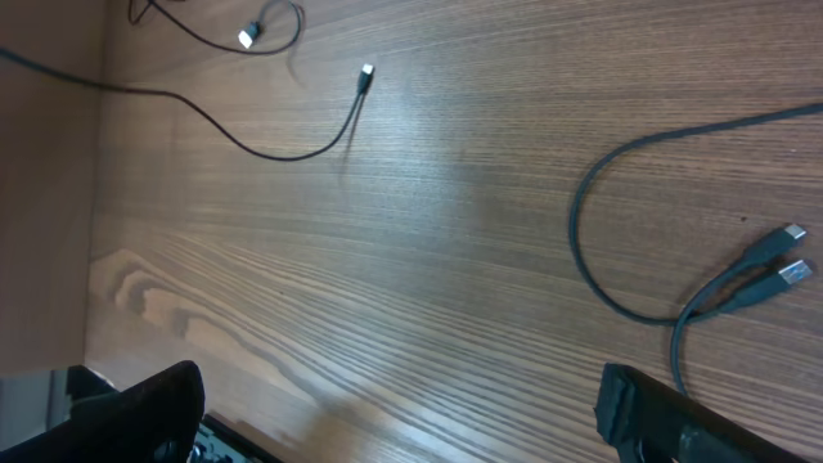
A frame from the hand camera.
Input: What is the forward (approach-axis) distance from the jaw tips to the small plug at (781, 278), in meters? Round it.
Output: around 0.14 meters
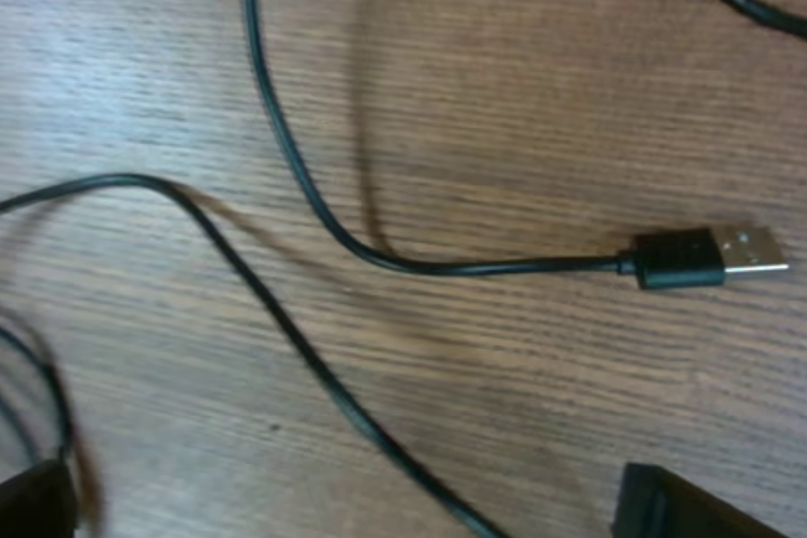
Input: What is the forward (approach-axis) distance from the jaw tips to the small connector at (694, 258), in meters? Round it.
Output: around 0.04 meters
